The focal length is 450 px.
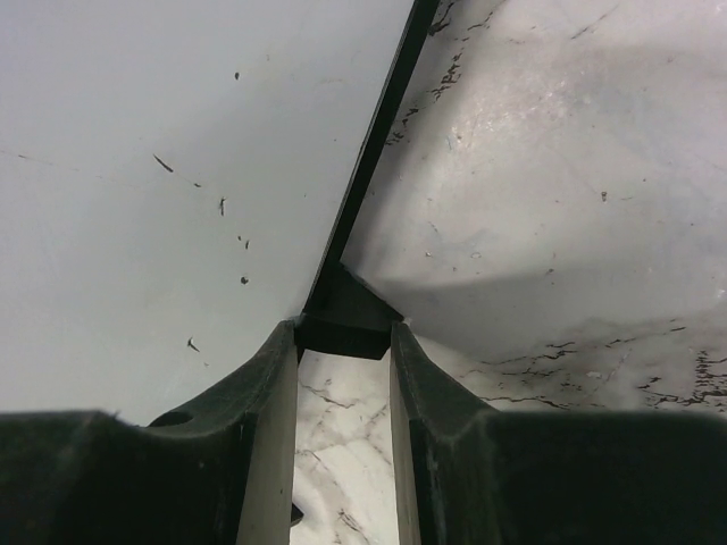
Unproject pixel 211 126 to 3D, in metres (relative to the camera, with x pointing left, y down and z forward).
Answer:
(0.042, -0.040, 0.120)

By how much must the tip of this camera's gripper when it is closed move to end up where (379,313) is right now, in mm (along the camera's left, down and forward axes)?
(-11, -6, 4)

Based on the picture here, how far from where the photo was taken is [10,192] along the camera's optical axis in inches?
5.23

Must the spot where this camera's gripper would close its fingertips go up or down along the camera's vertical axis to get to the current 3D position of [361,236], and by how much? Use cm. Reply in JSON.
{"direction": "up", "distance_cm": 3.3}

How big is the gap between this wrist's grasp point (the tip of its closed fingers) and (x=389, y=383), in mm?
34

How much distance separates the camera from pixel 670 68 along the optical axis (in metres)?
0.093

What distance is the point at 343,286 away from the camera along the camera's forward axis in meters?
0.158

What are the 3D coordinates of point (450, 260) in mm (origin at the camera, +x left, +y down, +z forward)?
(-26, -4, 138)

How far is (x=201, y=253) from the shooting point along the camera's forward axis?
0.462 feet

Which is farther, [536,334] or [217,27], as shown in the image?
[536,334]

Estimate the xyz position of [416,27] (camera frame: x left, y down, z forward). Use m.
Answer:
(-0.013, -0.064, 0.115)

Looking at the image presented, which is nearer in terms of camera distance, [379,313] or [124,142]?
[124,142]

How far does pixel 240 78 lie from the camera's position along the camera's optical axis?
0.113 m

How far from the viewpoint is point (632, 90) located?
0.098m

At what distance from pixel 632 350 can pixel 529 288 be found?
0.030 metres

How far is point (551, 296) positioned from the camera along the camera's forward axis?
124 mm

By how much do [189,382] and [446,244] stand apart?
0.114m

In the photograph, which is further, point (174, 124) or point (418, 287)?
point (418, 287)

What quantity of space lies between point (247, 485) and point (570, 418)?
4.7 centimetres

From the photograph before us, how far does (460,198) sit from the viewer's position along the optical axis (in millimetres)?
130

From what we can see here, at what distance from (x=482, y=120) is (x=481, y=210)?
0.024 metres

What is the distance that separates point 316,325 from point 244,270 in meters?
0.030

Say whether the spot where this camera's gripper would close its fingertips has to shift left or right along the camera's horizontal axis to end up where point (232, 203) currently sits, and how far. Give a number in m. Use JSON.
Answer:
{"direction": "left", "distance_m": 0.033}

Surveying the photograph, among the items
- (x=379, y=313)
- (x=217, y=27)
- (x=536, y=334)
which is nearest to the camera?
(x=217, y=27)

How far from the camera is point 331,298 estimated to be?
0.495ft

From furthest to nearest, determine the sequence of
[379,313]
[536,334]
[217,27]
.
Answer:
1. [379,313]
2. [536,334]
3. [217,27]
